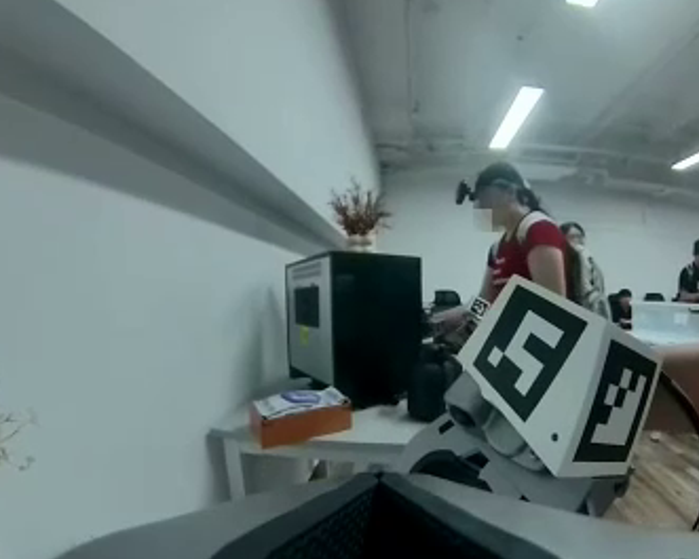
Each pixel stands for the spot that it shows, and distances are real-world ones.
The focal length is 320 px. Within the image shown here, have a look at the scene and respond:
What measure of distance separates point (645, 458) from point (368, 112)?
3951mm

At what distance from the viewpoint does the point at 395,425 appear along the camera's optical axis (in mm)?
845

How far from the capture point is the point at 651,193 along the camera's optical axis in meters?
3.574

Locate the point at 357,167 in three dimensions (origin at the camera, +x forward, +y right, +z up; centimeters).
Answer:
(258.6, 6.1, 92.5)

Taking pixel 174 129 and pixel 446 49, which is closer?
pixel 174 129

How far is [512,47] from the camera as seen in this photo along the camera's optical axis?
230.3 cm

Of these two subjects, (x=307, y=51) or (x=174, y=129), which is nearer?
(x=174, y=129)

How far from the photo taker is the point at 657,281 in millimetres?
3452

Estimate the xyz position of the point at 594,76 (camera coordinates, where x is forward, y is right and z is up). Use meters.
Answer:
(2.396, 2.354, 2.092)

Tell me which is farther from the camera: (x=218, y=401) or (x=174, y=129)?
(x=218, y=401)

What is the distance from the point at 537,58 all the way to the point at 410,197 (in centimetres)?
242.5

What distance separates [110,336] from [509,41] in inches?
129.93

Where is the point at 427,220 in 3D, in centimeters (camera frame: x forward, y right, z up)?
(436.8, 108.2, 84.1)

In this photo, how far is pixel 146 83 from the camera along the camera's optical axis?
0.480m

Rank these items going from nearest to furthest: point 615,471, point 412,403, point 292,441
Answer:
point 615,471
point 292,441
point 412,403

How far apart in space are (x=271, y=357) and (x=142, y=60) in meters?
1.088

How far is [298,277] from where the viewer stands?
1.143 meters

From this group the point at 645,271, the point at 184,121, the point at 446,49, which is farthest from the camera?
the point at 645,271

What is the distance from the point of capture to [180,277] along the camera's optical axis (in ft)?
2.564

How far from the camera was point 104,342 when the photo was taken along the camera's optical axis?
0.540 m

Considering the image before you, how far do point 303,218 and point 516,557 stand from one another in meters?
1.540

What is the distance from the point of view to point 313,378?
1.066 meters

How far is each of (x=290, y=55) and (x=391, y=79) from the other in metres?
2.097
